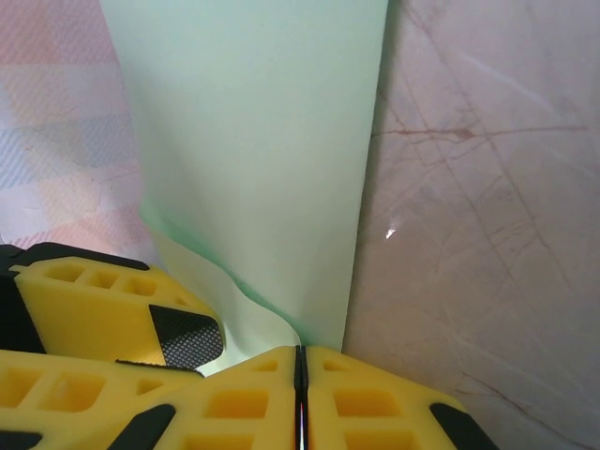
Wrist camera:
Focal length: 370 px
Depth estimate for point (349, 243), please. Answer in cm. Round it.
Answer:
Estimated at 8cm.
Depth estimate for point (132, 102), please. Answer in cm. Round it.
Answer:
Estimated at 12cm.
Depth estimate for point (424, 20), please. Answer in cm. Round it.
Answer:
Estimated at 5cm.
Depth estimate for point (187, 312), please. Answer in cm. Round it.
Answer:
Estimated at 11cm.
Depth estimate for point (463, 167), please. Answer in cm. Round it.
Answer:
Estimated at 6cm.
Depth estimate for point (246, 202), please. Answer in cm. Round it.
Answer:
Estimated at 9cm.
